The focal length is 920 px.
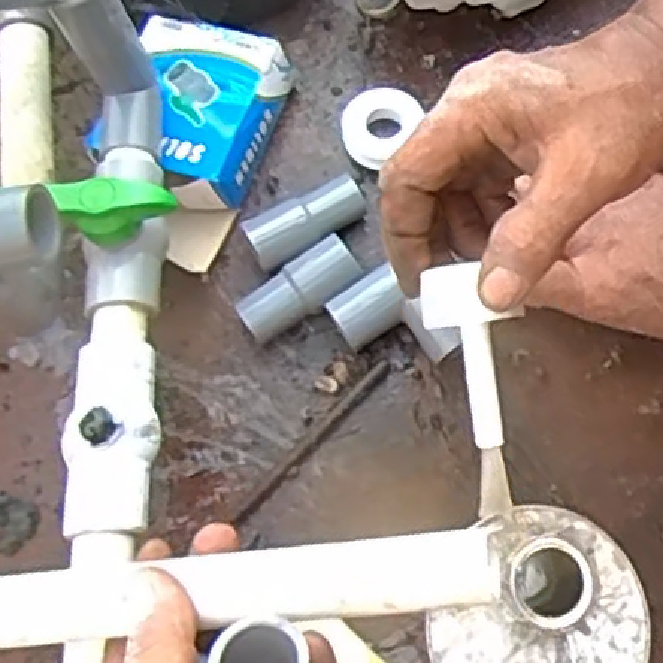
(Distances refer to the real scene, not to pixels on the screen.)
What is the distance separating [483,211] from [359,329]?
0.144m

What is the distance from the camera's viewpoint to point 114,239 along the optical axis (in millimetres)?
474

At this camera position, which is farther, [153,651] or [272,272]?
[272,272]

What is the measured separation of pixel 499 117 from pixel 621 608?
0.236 meters

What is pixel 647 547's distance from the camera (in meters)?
0.521

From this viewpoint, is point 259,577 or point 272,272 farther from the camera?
point 272,272

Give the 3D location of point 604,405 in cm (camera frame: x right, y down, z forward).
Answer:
(15.9, 4.2, 53.5)

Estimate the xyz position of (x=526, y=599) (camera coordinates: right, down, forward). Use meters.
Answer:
(0.087, 0.115, 0.424)

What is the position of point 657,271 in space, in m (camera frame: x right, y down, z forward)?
(0.182, -0.033, 0.498)

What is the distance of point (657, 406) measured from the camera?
0.532 m

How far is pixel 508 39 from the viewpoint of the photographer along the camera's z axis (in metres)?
0.598

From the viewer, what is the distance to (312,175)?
586 mm

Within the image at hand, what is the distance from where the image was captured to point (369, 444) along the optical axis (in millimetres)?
546

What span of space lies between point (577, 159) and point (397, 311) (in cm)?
22.2

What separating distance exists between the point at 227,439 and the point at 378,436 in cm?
8.6

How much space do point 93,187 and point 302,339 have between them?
0.526 feet

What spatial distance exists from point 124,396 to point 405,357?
0.164 metres

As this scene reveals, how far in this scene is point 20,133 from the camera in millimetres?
512

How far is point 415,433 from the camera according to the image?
54.5cm

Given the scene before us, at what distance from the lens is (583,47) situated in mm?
350
